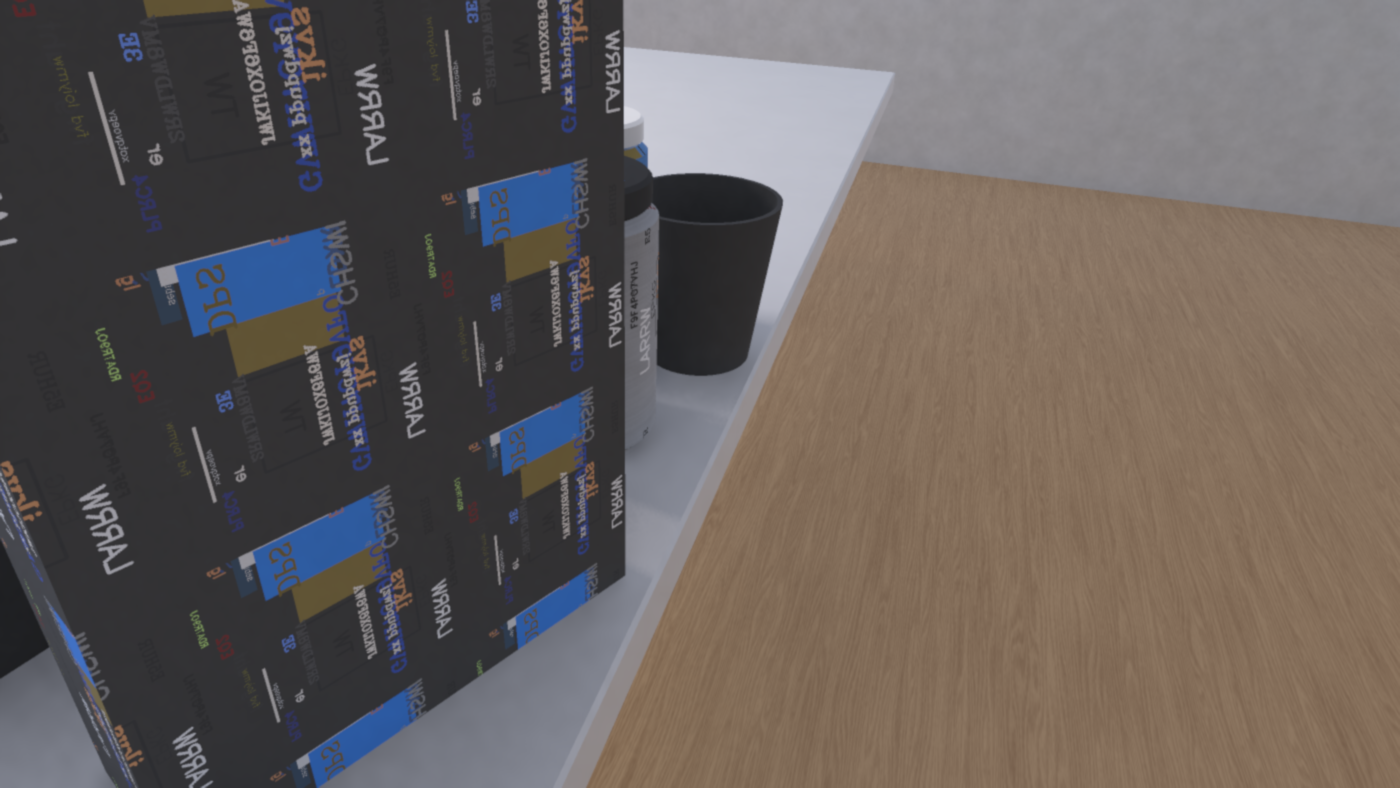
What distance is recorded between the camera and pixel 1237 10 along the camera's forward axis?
8.336 ft

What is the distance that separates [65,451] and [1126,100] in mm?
3033

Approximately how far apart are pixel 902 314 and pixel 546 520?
70.30 inches

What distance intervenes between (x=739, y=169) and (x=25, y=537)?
0.75m

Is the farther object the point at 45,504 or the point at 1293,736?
the point at 1293,736

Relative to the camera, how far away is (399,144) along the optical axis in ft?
0.76

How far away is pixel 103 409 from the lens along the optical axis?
0.656 ft

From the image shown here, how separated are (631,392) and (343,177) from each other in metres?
0.23

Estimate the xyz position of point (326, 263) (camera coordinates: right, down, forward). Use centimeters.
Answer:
(-9.3, -3.3, 22.7)

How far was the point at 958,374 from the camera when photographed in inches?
70.85

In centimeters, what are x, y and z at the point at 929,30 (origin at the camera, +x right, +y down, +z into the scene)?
(70.3, -111.4, 279.7)

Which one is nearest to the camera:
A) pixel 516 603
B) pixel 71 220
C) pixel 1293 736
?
pixel 71 220

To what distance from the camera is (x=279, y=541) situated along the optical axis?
247mm

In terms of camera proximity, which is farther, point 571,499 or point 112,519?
point 571,499

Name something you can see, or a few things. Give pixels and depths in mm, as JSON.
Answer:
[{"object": "cup", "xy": [711, 268], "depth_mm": 488}]

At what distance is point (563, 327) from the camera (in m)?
0.30

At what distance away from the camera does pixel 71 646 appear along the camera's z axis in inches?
8.86

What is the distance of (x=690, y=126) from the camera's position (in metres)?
1.02
